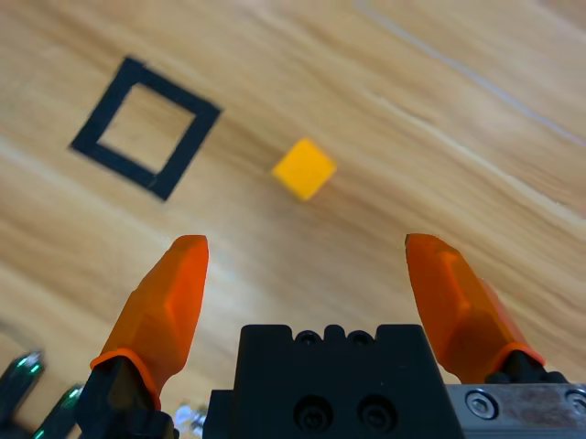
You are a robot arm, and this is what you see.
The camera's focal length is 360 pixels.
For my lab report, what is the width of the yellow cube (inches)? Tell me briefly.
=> roughly 1.5 inches
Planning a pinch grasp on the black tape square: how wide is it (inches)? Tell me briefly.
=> Close to 3.9 inches.
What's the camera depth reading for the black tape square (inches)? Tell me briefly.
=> It's about 13.0 inches away.
